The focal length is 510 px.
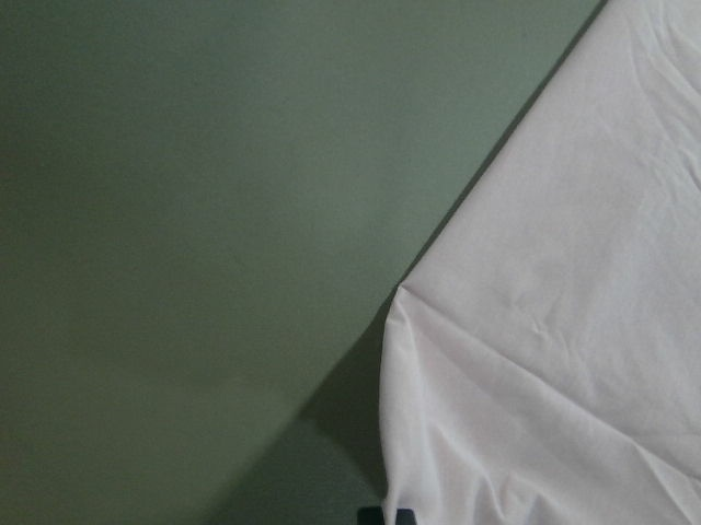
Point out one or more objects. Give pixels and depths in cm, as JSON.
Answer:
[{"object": "T-shirt", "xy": [547, 362], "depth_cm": 22.1}]

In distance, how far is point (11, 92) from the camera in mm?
203

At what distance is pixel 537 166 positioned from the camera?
0.229 meters

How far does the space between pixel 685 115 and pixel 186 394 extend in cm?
25.9

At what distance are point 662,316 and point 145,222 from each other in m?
0.230

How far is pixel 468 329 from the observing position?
0.218 meters

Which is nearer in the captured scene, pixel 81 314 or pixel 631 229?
pixel 81 314

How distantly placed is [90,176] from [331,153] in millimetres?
98

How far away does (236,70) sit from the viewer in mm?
216

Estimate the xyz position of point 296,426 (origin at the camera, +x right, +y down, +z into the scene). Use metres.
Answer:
(-0.022, 0.065, 0.207)

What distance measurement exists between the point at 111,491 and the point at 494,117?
22.3cm

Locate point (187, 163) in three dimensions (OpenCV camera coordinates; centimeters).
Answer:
(-6.7, -4.2, 21.0)

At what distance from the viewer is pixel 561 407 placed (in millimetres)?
220

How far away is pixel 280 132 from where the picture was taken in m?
0.216

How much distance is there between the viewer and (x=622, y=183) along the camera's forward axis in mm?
234

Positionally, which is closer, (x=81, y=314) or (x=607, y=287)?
(x=81, y=314)

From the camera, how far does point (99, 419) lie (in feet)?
0.647
